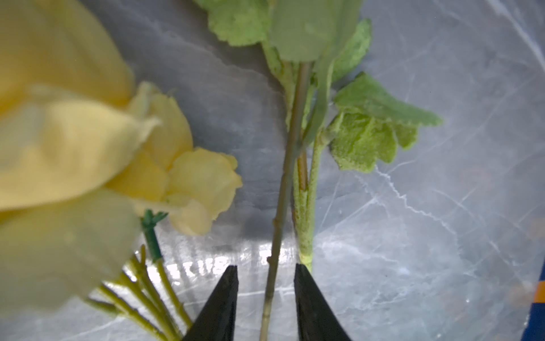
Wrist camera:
tool tip to the small yellow flower stem at (178, 304), in tool frame
[millimeters]

49 left; 23 down; 1 back

